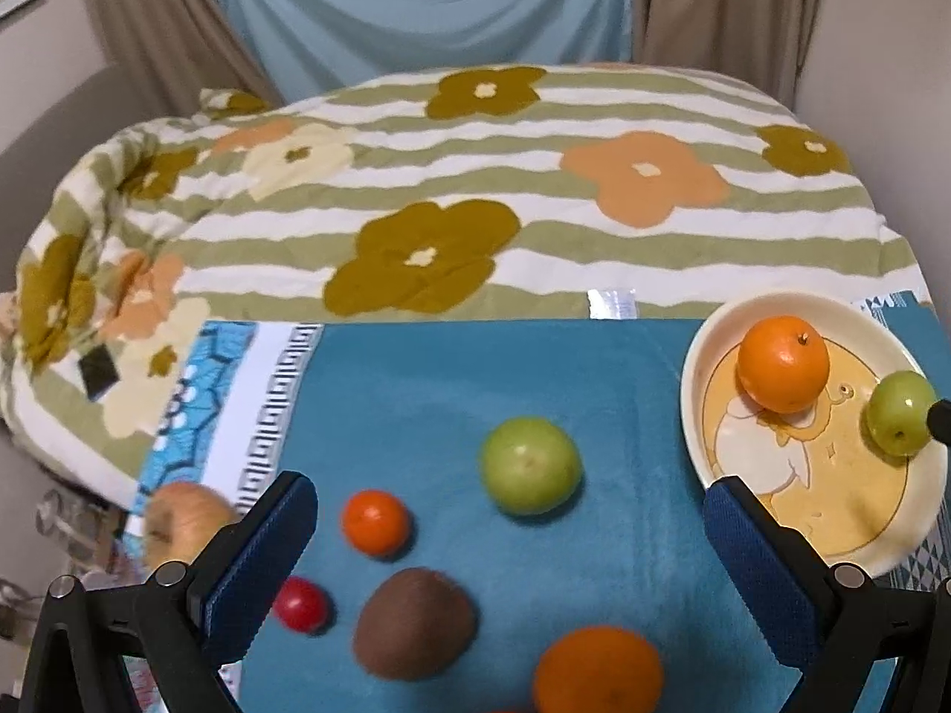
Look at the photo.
> Should the camera swing right or left to carry the red tomato-like fruit at <302, 607> away from the centre of the view?
Right.
> Reading the image from right to left, which do you come to first, the red tomato-like fruit at <302, 607> or the orange at <599, 681>?
The orange.
